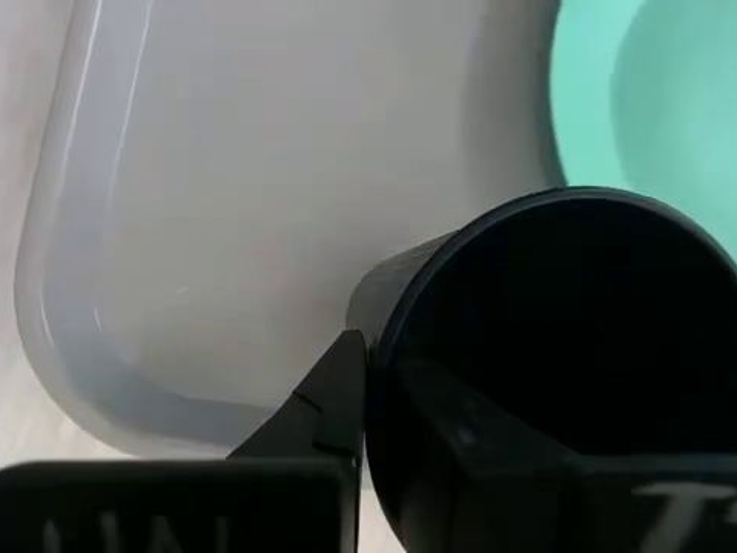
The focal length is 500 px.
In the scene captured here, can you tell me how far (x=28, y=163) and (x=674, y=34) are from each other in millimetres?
313

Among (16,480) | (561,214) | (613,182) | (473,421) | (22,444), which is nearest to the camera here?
(16,480)

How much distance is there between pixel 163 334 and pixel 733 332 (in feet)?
0.618

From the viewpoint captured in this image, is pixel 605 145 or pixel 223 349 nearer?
pixel 223 349

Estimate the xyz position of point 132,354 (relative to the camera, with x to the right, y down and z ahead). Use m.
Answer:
(-0.098, 0.032, 0.202)

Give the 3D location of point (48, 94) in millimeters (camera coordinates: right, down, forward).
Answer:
(-136, -77, 202)

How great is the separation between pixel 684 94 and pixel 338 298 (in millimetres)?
204

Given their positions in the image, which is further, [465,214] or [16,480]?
[465,214]

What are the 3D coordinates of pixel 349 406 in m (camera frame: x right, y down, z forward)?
(-0.003, 0.019, 0.072)

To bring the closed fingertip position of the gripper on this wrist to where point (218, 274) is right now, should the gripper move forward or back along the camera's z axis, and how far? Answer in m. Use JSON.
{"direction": "forward", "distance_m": 0.101}

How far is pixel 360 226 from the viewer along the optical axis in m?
0.225

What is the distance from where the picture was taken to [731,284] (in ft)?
0.365

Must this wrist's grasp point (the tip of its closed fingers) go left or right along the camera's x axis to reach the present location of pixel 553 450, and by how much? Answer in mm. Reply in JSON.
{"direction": "right", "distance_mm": 20}

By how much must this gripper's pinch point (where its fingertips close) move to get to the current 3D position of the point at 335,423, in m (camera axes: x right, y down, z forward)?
(-0.007, 0.001, -0.043)

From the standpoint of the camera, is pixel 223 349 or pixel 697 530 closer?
pixel 697 530

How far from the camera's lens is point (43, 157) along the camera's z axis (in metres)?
0.197

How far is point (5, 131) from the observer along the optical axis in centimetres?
19.7

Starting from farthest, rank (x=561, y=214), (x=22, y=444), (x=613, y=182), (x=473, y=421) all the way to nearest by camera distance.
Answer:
(x=613, y=182) > (x=22, y=444) > (x=561, y=214) > (x=473, y=421)

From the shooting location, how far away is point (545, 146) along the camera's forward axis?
0.245 meters

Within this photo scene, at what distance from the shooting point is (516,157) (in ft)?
0.795

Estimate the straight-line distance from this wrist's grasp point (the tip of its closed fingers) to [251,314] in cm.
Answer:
11.6

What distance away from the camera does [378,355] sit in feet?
0.306

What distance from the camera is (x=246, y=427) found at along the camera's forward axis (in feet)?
0.675

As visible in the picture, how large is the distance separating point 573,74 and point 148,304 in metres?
0.218

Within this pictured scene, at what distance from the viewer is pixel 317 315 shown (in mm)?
218

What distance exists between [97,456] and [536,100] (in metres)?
0.253

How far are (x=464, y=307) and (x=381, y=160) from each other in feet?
0.341
